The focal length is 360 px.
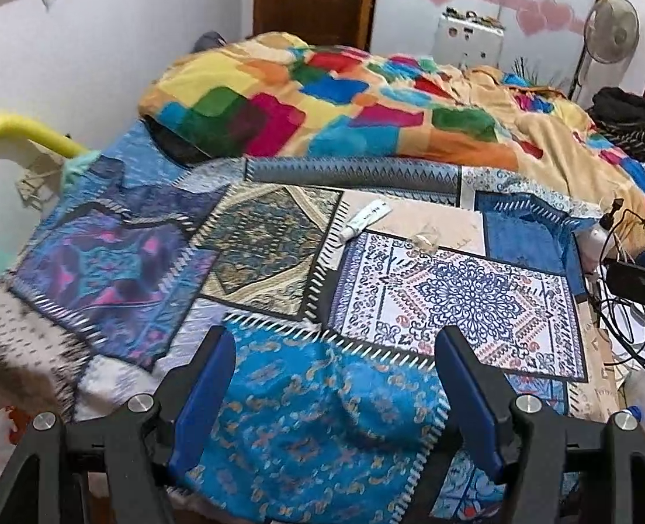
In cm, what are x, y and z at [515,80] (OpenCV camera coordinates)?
(72.2, -67.1, 107.8)

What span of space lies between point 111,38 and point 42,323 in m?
1.360

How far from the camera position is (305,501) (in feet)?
0.987

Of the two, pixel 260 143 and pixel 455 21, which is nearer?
pixel 260 143

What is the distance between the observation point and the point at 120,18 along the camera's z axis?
106.8 cm

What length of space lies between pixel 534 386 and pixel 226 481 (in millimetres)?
332

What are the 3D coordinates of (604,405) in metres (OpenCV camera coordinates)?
(0.326, 0.176, 0.298)

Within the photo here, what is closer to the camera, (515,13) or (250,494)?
(250,494)

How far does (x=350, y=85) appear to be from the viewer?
2.601 feet

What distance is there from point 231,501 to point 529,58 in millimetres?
2474

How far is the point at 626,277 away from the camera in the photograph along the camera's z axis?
0.429 ft

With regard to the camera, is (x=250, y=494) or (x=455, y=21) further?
(x=455, y=21)

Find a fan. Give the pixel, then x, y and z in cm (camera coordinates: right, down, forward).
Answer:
[610,34], at (142.6, -110.8, 106.4)

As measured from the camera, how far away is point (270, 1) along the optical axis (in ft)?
7.235

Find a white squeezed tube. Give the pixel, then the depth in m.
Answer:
(367,218), 0.482 m

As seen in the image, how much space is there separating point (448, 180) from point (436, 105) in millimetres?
265

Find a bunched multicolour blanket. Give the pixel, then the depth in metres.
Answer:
(364, 104), 0.721 metres

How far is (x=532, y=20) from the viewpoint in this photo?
152.6 centimetres

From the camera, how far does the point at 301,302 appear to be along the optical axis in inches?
15.31

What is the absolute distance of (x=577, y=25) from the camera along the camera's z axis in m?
1.450

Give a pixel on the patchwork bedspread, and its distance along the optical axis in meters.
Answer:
[277, 390], 0.319 meters

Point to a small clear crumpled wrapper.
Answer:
(423, 238)
